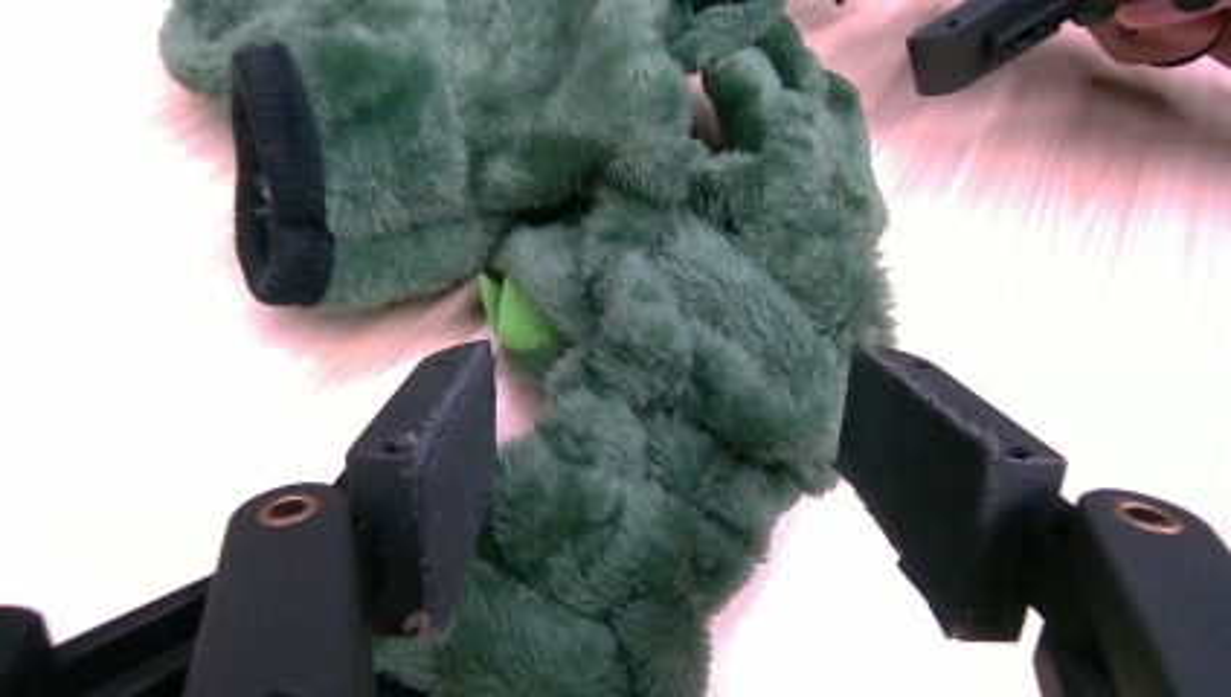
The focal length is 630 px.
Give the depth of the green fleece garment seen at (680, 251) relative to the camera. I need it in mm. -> about 122 mm
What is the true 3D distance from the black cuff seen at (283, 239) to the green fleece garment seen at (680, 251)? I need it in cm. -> about 8.2 cm
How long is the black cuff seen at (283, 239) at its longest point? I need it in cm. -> about 5.4 cm
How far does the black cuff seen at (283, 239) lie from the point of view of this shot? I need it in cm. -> about 13.0 cm
